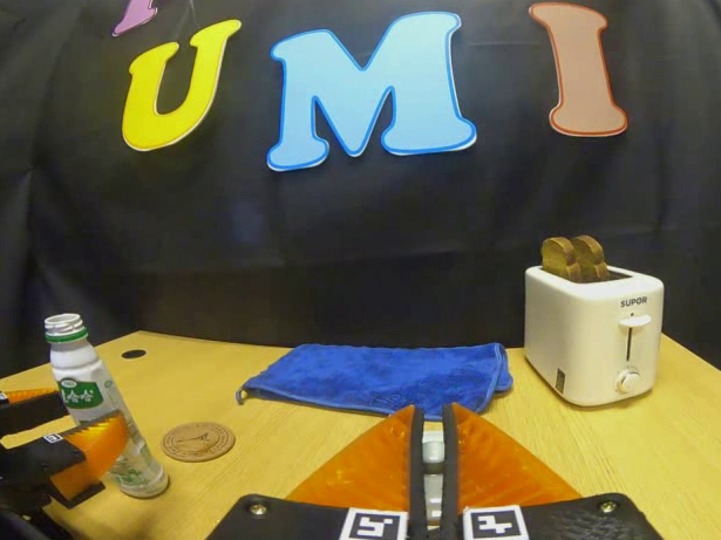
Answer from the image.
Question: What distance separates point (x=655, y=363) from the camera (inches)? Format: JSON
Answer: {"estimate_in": 12.9}

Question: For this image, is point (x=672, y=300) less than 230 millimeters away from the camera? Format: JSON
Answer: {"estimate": false}

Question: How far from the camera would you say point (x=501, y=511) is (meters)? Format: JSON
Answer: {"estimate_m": 0.065}

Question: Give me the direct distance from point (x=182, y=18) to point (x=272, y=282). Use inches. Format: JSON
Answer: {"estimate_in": 28.7}

